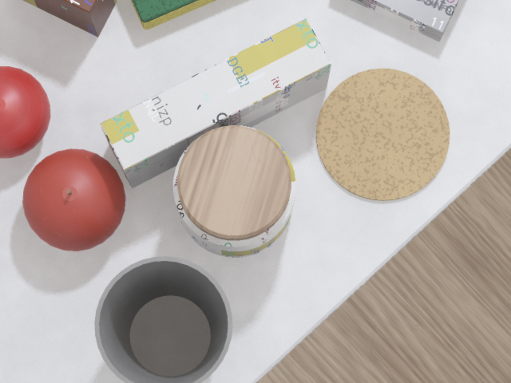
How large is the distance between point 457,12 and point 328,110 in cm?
11.7

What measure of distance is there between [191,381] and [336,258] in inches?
6.55

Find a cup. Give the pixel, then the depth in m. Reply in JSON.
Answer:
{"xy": [163, 322], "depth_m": 1.382}

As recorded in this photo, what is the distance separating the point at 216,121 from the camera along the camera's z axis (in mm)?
1318

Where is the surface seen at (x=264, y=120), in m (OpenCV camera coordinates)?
(0.007, -0.050, 1.406)

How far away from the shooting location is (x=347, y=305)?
81.05 inches

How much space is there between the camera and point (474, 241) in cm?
206.8

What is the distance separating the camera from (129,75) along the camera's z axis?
1.411m

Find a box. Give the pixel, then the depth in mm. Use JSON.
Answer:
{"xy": [219, 100], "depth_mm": 1320}

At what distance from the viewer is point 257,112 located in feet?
4.464

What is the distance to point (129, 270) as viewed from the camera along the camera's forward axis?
128.1 centimetres

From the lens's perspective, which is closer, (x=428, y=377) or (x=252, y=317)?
(x=252, y=317)

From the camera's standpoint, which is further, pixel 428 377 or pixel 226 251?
pixel 428 377

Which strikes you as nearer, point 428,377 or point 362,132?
point 362,132

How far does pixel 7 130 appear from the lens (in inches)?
53.13

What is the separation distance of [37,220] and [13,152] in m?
0.055

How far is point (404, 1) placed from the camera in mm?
1390

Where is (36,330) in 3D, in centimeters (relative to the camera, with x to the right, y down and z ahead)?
(-15.3, 9.7, 138.5)

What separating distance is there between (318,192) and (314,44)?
124mm
